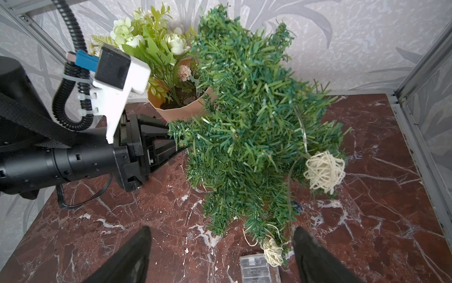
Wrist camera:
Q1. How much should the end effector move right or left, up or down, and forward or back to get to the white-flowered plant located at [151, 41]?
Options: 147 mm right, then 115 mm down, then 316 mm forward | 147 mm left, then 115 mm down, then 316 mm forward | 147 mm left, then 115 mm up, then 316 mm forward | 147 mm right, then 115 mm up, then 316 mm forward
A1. 147 mm left, then 115 mm up, then 316 mm forward

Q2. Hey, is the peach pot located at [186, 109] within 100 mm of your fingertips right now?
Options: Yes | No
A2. No

